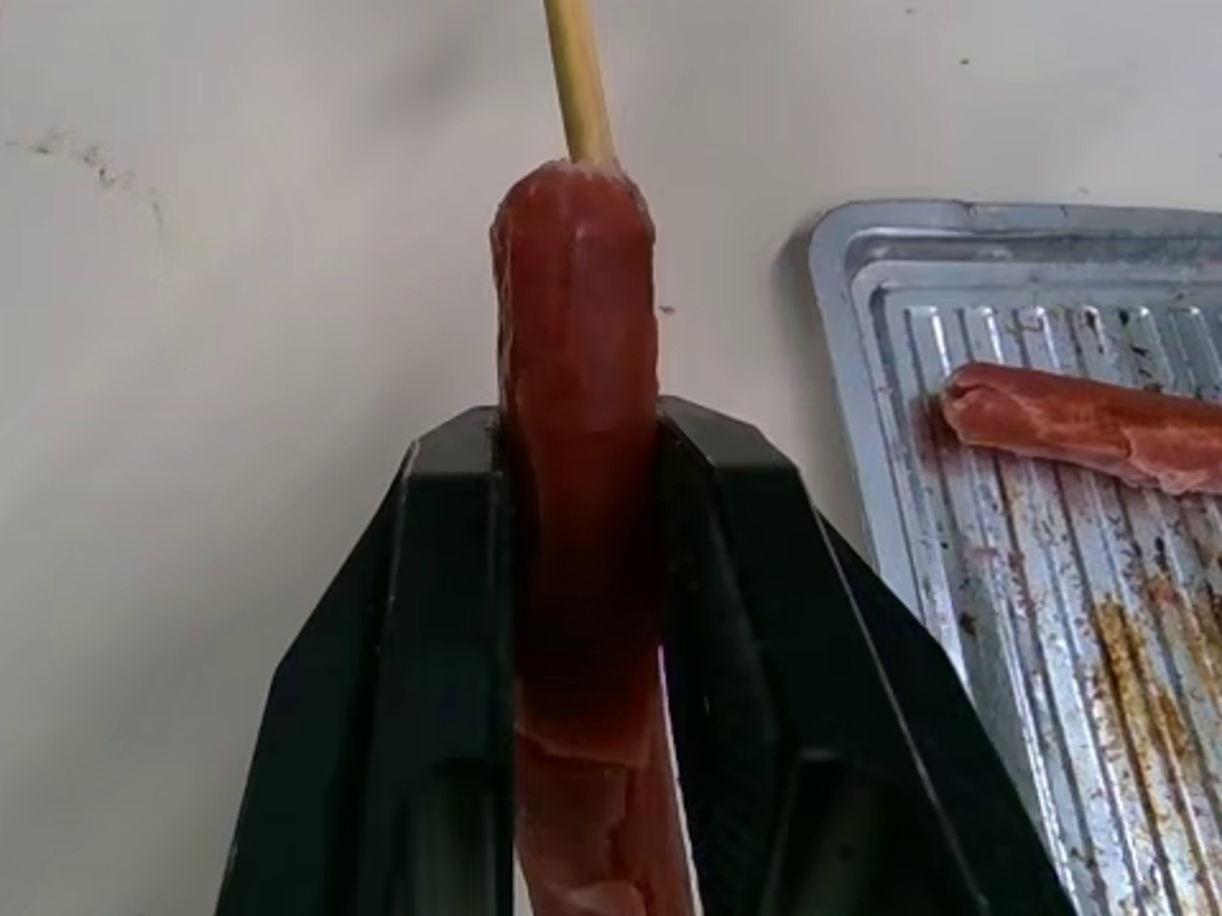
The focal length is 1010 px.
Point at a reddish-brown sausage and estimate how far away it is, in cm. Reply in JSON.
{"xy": [1182, 445], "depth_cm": 19.2}
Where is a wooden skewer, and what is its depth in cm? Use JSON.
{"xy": [575, 49], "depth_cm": 11.6}
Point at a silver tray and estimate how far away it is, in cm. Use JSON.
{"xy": [1151, 649], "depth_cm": 19.2}
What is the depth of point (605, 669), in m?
0.089
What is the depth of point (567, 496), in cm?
8.6
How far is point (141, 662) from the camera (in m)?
0.170
